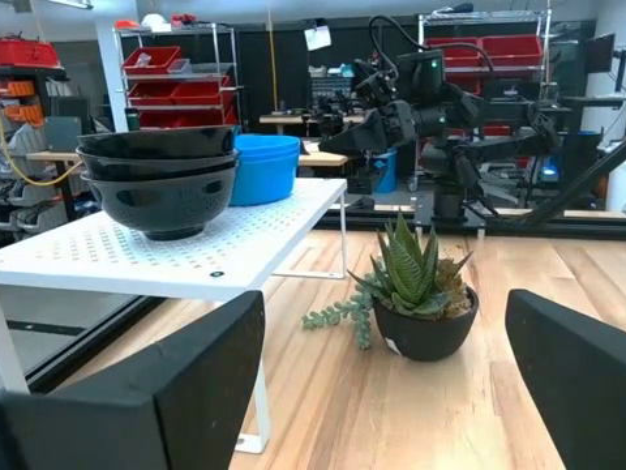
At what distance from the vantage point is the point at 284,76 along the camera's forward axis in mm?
4637

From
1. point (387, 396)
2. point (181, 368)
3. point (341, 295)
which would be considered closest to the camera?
point (181, 368)

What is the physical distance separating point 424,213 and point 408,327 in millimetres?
429

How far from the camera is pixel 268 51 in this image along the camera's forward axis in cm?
459.5

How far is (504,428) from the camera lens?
12.52 inches

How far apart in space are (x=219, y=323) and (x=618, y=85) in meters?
4.620

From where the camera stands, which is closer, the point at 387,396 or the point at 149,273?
the point at 149,273

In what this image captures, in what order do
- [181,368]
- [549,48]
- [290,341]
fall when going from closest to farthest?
[181,368]
[290,341]
[549,48]

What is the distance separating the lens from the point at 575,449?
76 mm

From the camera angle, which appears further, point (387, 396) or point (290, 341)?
point (290, 341)

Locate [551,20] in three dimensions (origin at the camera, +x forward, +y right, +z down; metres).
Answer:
(3.848, 2.285, -2.065)

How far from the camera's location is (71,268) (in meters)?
0.309

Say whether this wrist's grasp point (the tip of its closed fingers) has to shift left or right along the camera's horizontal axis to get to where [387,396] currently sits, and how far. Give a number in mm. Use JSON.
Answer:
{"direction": "right", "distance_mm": 46}

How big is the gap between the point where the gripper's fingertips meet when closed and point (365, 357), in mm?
330

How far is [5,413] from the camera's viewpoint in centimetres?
3.7

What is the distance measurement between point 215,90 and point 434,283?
14.297 feet

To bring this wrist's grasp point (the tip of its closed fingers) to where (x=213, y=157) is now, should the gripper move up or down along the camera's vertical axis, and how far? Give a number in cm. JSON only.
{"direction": "up", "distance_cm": 7.6}

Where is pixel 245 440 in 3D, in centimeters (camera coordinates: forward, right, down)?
(32.4, -5.0, 15.6)

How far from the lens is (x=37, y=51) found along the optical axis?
2.687 m

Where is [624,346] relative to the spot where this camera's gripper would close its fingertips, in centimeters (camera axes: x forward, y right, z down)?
(-4.0, 3.4, -0.1)

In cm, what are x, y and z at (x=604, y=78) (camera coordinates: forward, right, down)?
(367.4, 270.9, -145.4)

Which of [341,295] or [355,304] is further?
[341,295]

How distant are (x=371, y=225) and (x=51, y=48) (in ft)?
9.456

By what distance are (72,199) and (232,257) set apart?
120.86 inches

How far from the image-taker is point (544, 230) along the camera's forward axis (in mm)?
722

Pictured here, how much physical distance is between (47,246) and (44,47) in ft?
9.897

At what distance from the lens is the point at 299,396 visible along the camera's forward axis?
1.224ft
